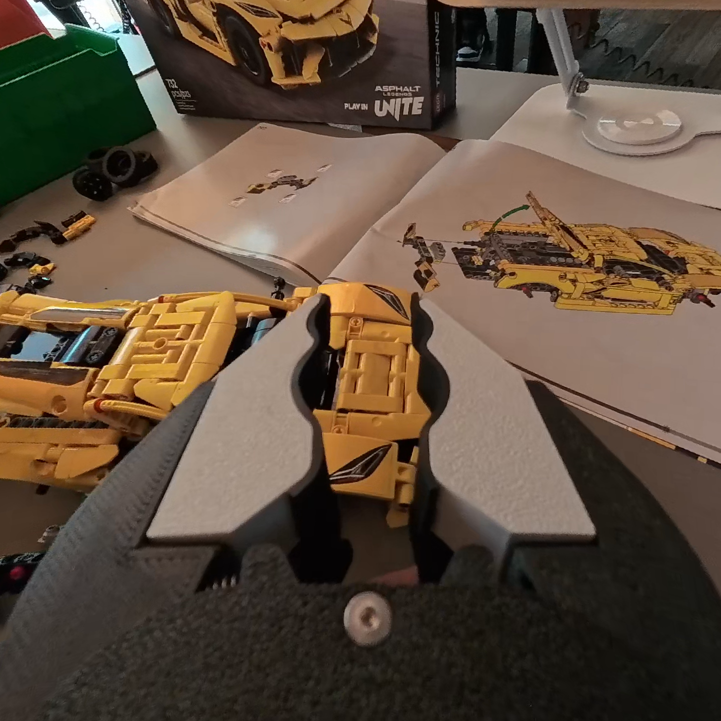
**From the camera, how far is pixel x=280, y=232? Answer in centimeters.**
Approx. 32.9cm.

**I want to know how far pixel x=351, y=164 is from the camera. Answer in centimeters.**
Approx. 37.2cm.

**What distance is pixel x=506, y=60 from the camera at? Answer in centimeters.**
Approx. 169.8cm.

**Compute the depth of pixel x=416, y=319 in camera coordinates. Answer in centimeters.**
Approx. 12.7cm.

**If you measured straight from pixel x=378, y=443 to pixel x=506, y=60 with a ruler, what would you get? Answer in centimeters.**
Approx. 215.1cm.

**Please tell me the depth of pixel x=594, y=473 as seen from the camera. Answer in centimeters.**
Approx. 7.1cm.

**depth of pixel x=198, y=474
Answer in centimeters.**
Approx. 7.5cm.

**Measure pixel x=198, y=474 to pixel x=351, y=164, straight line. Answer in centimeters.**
Approx. 36.2cm.

